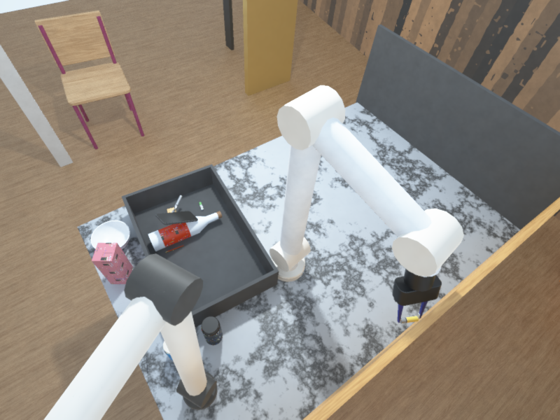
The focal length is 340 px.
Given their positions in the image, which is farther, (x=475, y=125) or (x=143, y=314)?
(x=475, y=125)

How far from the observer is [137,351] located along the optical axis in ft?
1.598

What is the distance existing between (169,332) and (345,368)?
0.773 metres

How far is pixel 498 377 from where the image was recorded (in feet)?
6.344

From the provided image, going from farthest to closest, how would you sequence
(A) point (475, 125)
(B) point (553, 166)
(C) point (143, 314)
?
(A) point (475, 125) > (B) point (553, 166) > (C) point (143, 314)

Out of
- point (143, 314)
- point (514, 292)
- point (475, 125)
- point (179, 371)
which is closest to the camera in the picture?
point (143, 314)

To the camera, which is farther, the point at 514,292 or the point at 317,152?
the point at 514,292

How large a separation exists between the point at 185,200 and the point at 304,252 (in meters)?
0.629

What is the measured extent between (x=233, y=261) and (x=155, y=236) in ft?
1.052

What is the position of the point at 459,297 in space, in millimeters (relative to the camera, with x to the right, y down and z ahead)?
(443, 215, 829)

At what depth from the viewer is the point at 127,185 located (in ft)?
8.465

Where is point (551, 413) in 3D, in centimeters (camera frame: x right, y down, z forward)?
(148.7, 111.5, 184.3)

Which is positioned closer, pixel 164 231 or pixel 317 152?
pixel 317 152

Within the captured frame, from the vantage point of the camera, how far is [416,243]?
709 mm

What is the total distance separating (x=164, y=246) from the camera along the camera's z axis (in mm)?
1347

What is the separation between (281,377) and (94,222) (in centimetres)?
99.7

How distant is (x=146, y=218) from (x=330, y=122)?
1.029m

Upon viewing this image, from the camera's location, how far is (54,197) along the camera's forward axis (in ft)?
8.116

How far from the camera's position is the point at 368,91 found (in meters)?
1.936

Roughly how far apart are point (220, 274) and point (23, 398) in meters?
1.359

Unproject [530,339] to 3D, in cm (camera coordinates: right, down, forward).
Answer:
(154.4, 80.1, 207.4)

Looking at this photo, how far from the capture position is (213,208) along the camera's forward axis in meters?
1.516

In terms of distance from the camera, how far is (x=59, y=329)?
1938mm
